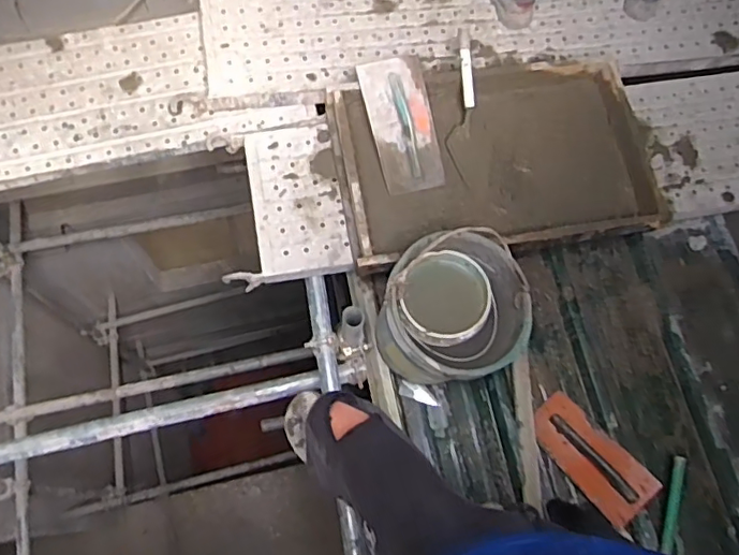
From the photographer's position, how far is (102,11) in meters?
2.228

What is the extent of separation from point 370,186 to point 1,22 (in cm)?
166.7

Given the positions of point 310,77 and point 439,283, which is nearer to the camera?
point 439,283

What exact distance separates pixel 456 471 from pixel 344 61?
1121 millimetres

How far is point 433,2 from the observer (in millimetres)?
1767

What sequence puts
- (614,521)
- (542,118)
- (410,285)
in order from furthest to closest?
(542,118) > (614,521) > (410,285)

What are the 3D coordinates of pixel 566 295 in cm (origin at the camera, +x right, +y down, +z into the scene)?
(54.2, 5.0, 164.7)

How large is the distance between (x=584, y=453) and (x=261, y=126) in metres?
1.191

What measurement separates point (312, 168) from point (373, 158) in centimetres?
16.5

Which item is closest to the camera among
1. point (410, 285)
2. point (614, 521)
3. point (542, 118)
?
point (410, 285)

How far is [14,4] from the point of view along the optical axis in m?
2.154

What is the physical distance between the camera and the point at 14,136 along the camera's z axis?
1581mm

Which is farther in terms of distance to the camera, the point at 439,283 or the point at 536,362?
the point at 536,362

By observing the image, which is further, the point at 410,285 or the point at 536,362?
the point at 536,362

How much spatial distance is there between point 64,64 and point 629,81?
1629mm

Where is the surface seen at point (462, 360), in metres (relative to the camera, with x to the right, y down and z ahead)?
(0.208, 0.183, 1.337)

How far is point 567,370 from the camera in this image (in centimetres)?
159.1

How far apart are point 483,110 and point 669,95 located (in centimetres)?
60.7

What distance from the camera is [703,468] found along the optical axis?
1535 mm

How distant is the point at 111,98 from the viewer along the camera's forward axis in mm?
1630

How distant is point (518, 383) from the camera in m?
1.546

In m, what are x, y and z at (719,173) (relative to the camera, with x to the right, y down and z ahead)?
(0.986, -0.294, 1.684)

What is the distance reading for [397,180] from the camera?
59.21 inches
